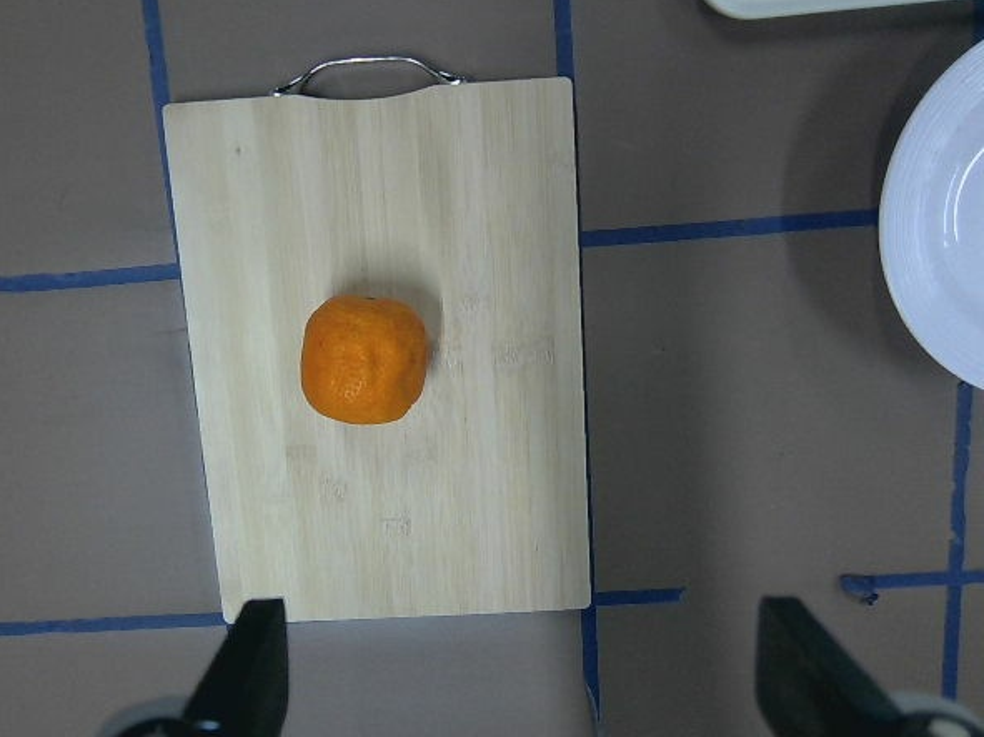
* **TCP aim correction toward the orange:** 62mm left, 20mm up.
* **remaining end effector advance to the orange:** 253mm.
